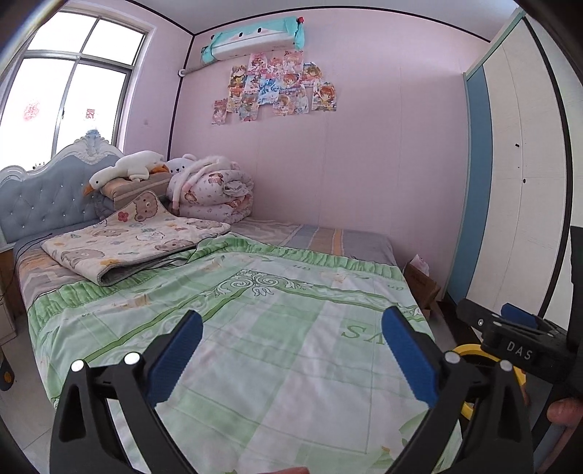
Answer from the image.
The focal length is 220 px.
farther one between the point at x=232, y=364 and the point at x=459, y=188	The point at x=459, y=188
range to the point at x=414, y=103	1.3m
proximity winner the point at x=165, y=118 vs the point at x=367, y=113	The point at x=367, y=113
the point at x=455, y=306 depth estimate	1.3m
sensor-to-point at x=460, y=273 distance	1.4m
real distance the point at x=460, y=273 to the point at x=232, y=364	1.7m
